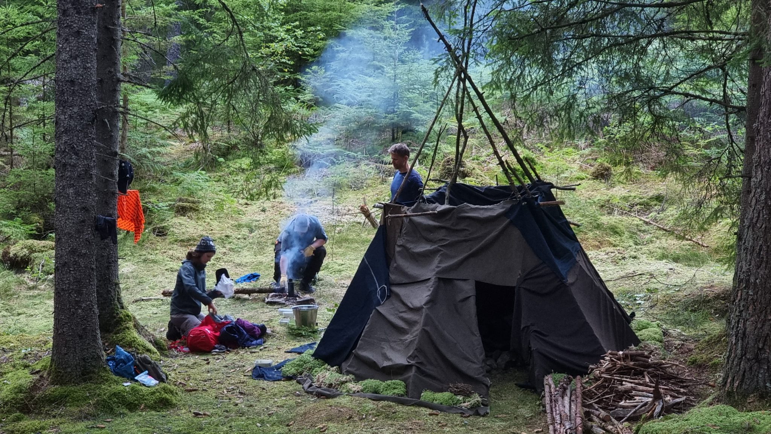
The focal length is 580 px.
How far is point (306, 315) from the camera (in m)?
7.297
